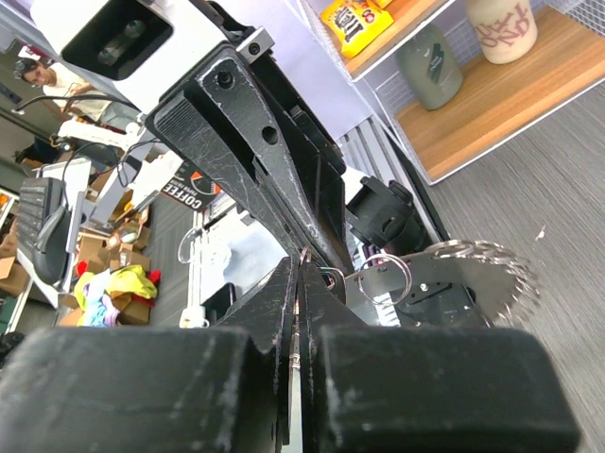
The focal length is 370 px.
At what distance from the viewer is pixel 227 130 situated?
181 mm

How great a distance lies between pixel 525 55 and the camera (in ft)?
1.863

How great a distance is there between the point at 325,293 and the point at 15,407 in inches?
3.22

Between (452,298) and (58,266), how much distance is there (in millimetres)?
513

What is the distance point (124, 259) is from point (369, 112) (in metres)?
2.569

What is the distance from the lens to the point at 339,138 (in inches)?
31.29

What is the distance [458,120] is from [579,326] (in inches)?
13.82

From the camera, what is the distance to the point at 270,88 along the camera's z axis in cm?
20.5

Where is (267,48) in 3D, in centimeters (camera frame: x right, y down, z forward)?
(-1.8, -8.8, 18.2)

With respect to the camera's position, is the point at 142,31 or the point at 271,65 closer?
the point at 142,31

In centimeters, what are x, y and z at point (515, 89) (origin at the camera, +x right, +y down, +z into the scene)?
(32.1, -20.8, 55.5)

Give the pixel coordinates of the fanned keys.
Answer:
[496,274]

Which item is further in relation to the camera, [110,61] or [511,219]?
[511,219]

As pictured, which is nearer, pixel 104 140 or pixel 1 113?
pixel 104 140

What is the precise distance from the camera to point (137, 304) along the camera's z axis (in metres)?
2.514

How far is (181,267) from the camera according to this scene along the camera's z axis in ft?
8.431

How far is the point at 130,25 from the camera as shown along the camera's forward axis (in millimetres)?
154

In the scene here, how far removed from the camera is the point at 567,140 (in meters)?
0.486
